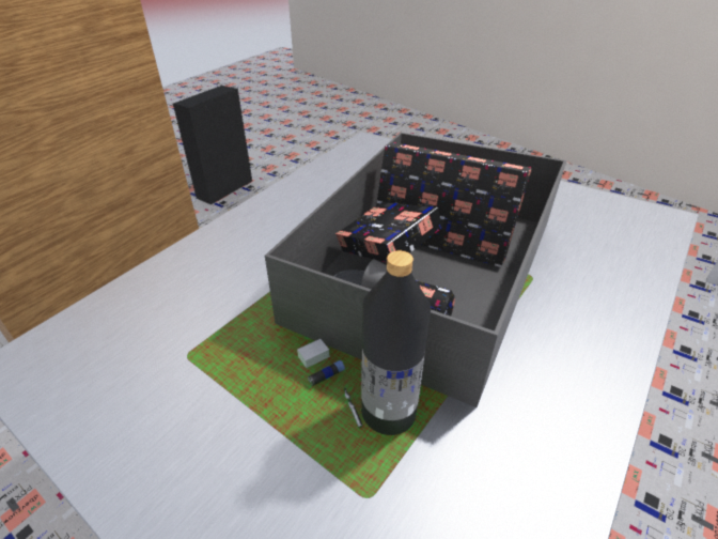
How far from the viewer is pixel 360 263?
1.043m

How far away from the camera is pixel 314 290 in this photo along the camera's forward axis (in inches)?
30.66

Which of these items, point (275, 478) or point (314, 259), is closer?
point (275, 478)

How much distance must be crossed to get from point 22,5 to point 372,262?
4.147 feet

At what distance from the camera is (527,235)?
44.44 inches

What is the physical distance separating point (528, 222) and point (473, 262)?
0.228m

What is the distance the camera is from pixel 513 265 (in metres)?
1.039

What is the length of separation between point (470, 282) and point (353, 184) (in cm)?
33.3

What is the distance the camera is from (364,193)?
1097 millimetres

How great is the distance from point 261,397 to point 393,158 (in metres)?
0.590

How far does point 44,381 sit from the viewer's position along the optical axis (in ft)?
2.549

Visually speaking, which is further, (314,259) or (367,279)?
(314,259)

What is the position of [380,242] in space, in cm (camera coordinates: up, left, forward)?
(5.2, -4.1, 87.1)

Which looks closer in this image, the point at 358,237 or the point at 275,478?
the point at 275,478

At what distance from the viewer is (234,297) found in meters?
0.954

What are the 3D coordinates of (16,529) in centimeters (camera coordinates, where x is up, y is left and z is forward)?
(-85.2, 111.9, 140.2)

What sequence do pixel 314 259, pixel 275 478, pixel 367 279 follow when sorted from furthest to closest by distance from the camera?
pixel 314 259 > pixel 367 279 > pixel 275 478

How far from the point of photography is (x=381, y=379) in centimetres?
63.2

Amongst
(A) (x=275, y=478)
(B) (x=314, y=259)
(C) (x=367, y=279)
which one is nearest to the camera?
(A) (x=275, y=478)

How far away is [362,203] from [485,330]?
1.768 feet

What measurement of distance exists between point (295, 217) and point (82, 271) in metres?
0.997

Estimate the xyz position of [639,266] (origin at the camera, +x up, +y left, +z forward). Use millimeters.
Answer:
(6, -603, 1043)

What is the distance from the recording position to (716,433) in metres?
1.749
